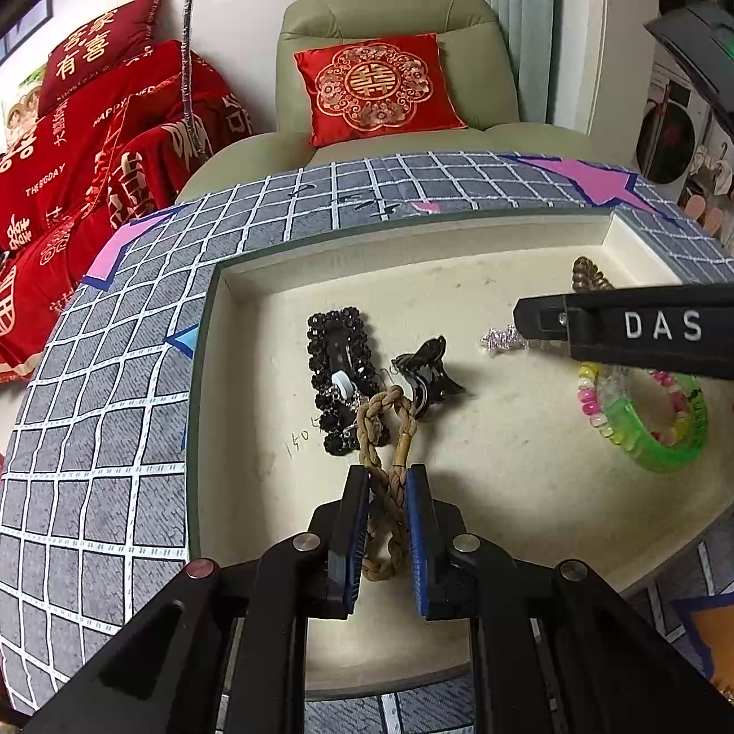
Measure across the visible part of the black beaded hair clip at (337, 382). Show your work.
Actual size ≈ 2.8 cm
Edges: (313, 387), (374, 375)
Size in pixels = √((374 − 313)² + (387 − 375)²) = 62 px
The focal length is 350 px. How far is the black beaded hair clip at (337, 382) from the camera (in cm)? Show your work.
Distance = focal length × actual size / size in pixels = 350 × 2.8 / 62 = 15.8 cm
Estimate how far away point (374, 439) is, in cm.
13.1
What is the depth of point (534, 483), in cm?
13.0
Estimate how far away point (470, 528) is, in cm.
12.3
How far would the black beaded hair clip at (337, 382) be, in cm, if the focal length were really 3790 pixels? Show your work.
Distance = focal length × actual size / size in pixels = 3790 × 2.8 / 62 = 171.2 cm
